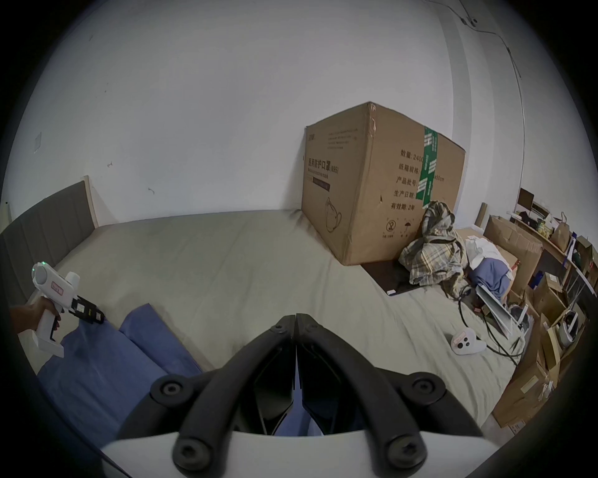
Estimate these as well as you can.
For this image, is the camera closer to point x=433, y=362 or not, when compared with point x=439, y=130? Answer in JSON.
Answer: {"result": true}
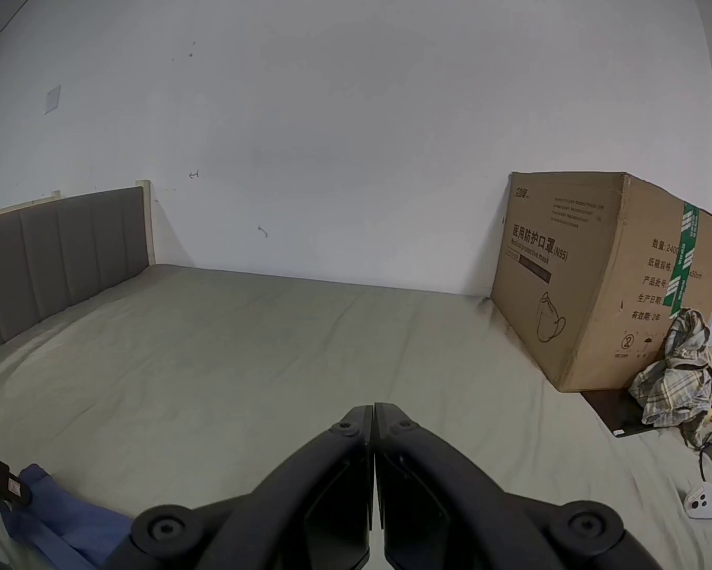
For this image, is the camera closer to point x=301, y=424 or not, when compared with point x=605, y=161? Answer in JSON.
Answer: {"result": true}
